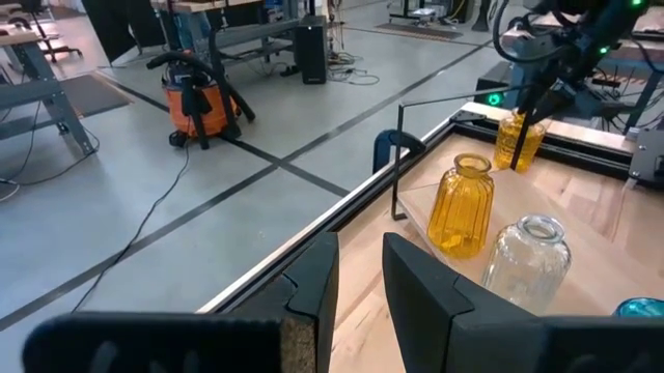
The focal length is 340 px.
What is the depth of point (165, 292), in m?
1.45
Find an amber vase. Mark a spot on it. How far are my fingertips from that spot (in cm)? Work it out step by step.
Where the fingertips would meet: at (365, 248), depth ≈ 11.0 cm
Amber vase: at (458, 228), depth ≈ 36.9 cm
Forward = object depth − fingertip depth = 36.9 − 11.0 = 25.9 cm
Right of the fingertips ≈ 12.6 cm
Down from the fingertips ≈ 2.4 cm
Distance = √(forward² + right² + down²) = √(25.9² + 12.6² + 2.4²) = 28.9 cm
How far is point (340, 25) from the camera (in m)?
5.32
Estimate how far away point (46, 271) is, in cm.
156.8
